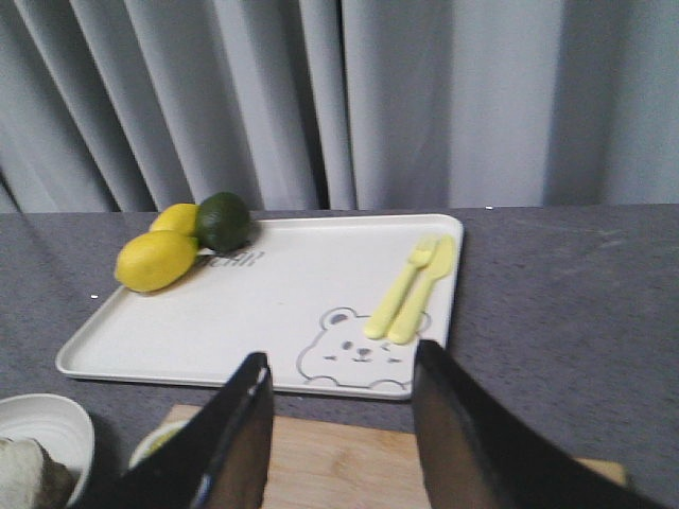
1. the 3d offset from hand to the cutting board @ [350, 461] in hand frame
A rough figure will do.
1 cm to the right, then 19 cm down, then 18 cm forward
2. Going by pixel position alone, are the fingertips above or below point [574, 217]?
Below
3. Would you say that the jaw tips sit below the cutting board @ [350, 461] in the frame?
No
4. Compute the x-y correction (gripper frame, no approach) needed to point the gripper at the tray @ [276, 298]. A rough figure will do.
7 cm to the left, then 17 cm down
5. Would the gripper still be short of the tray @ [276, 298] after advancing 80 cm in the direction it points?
No
